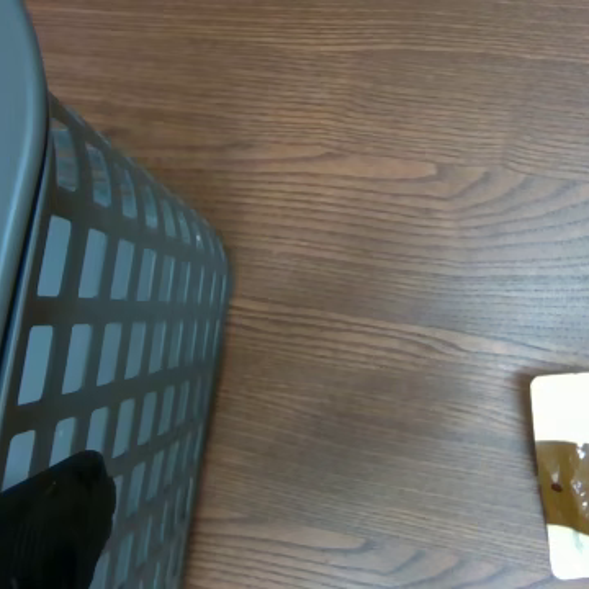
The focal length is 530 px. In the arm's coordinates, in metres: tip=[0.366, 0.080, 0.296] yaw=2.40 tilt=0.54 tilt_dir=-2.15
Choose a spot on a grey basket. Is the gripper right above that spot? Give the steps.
Grey basket: pixel (40, 277)
Spot straight below the gripper: (412, 373)
Offset right in the image ~ -0.109 m
Offset up in the image ~ 0.044 m
Image right, in the arm's axes = (cos(yaw), sin(yaw)) = (cos(2.40), sin(2.40)) = (-0.737, 0.675)
Image up, in the arm's axes = (-sin(yaw), cos(yaw)) = (-0.675, -0.737)
Move = offset right * image right + offset up * image up = -0.109 * (-0.737, 0.675) + 0.044 * (-0.675, -0.737) = (0.051, -0.106) m
Goal = tip + move = (0.366, 0.080) + (0.051, -0.106) = (0.417, -0.026) m
Distance to move = sqrt(0.051**2 + (-0.106)**2) = 0.118 m
Lined up (within 0.02 m)? 0.118 >= 0.02, so no
